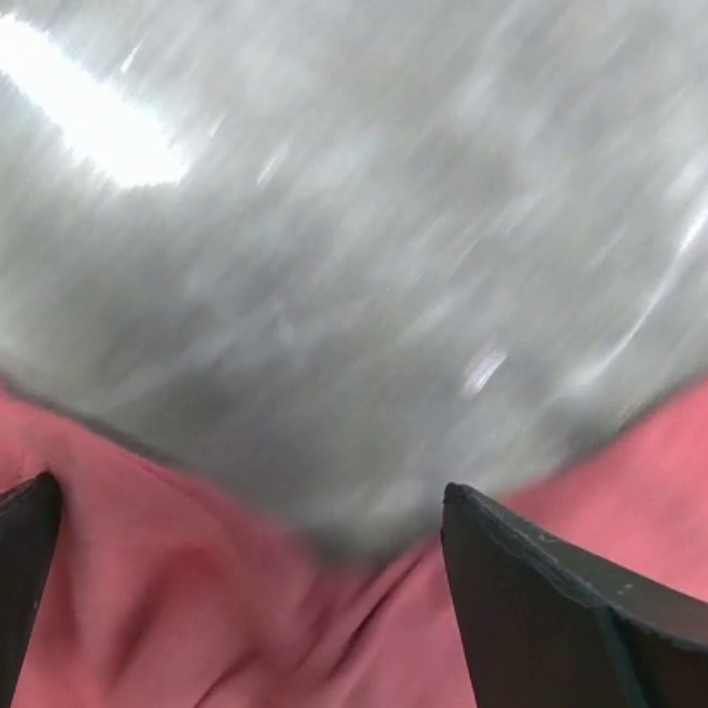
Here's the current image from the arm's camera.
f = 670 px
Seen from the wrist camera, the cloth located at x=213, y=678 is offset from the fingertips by 1 centimeter left.
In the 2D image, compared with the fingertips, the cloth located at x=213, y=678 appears lower.
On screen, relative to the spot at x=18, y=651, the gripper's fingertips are higher.
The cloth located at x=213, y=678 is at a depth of 17 centimeters.
